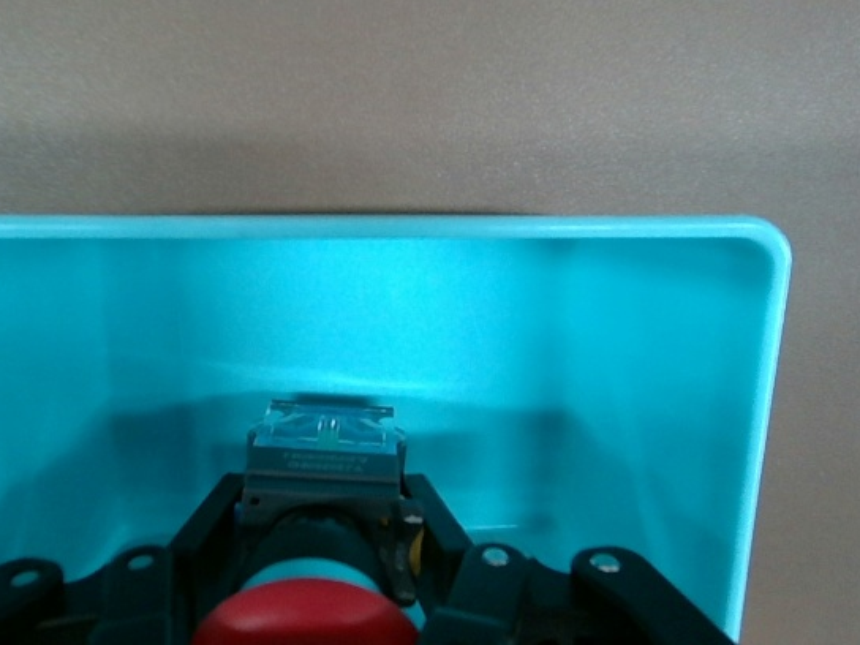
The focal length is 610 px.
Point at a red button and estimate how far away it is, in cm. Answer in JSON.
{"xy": [305, 623], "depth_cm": 8.9}
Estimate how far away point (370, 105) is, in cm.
15.7
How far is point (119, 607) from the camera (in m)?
0.096
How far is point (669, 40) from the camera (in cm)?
15.8
